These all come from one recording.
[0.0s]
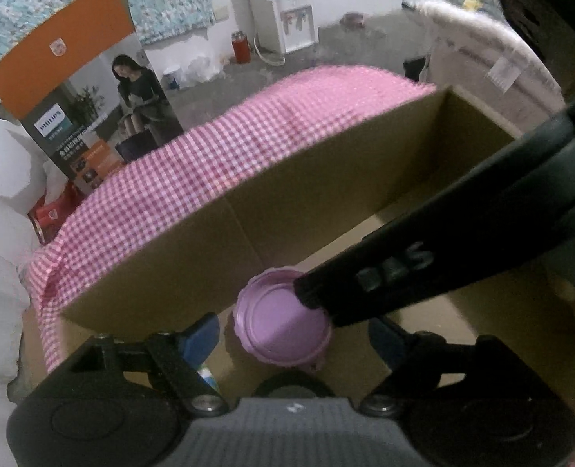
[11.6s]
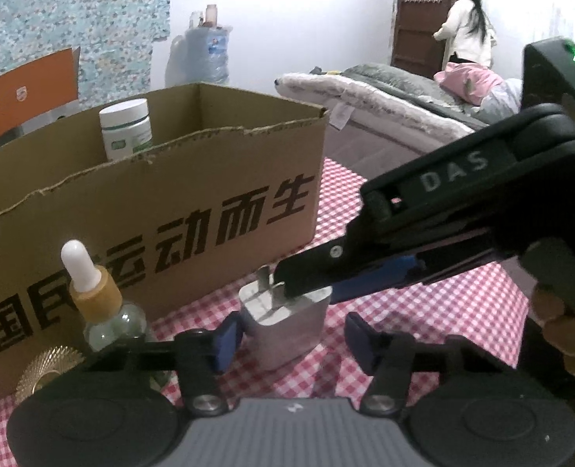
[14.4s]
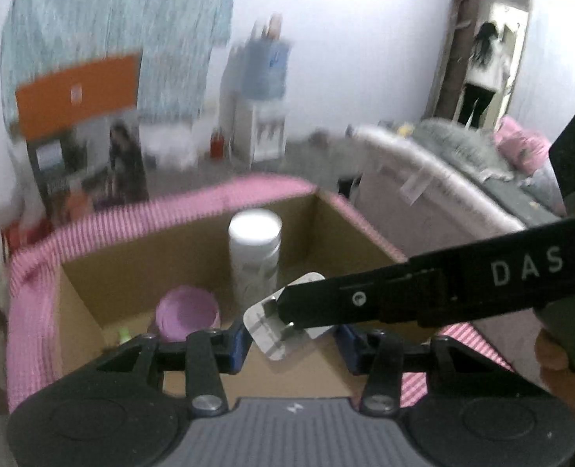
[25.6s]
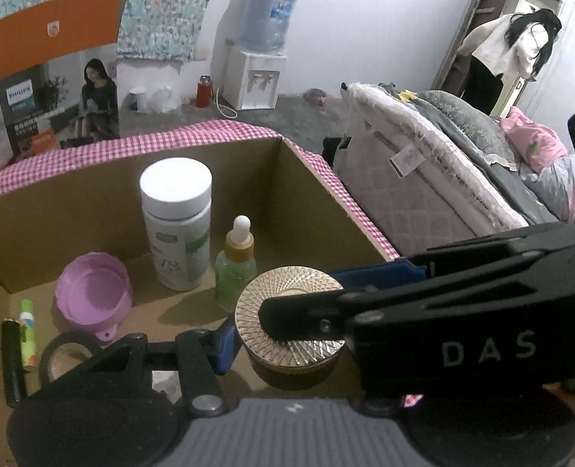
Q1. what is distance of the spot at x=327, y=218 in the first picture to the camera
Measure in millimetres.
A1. 216mm

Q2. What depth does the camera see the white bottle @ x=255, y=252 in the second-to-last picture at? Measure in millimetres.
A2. 284mm

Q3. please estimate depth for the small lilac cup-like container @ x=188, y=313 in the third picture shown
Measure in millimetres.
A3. 315mm

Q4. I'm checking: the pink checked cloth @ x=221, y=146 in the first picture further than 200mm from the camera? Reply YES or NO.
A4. YES

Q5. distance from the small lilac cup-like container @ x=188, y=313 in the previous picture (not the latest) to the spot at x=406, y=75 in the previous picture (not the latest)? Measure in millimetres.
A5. 2628mm

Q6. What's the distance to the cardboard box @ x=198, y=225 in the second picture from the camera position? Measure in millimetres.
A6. 160mm

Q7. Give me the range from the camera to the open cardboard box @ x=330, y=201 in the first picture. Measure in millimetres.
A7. 202mm

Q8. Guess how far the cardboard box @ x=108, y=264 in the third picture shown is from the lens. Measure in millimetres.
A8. 257mm

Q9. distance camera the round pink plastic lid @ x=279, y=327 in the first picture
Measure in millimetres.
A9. 206mm

